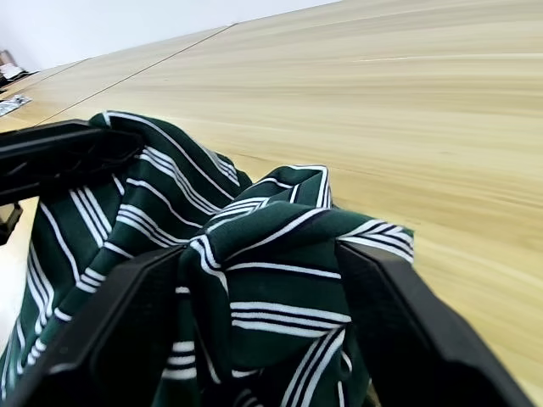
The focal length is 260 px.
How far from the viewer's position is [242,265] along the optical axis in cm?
10.3

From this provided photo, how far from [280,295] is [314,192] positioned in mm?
64

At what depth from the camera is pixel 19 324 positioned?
0.14 metres

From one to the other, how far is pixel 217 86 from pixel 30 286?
390 mm

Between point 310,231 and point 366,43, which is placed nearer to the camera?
point 310,231

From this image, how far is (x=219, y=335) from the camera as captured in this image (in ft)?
0.31

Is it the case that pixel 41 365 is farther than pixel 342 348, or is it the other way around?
pixel 342 348

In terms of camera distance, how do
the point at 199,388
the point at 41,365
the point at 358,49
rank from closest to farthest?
1. the point at 41,365
2. the point at 199,388
3. the point at 358,49

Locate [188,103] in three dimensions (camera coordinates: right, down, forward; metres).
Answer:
(-0.132, -0.185, 0.412)

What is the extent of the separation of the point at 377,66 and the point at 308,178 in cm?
24.3

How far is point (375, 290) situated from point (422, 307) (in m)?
0.01

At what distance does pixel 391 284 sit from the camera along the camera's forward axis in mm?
64

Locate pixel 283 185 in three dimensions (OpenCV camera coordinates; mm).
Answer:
(8, -21, 159)

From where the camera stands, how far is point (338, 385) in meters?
0.10

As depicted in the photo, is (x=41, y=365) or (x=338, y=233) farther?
(x=338, y=233)

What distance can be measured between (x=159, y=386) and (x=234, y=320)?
31 mm

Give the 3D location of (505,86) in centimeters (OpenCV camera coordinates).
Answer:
(20.4, -11.5, 22.1)

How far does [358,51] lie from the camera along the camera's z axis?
0.35 meters

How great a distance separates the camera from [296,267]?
0.10 meters

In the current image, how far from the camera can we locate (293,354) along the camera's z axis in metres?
0.10

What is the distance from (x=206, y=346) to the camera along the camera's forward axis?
0.309ft

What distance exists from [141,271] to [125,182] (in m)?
0.09

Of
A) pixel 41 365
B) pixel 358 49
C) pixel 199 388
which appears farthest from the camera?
pixel 358 49
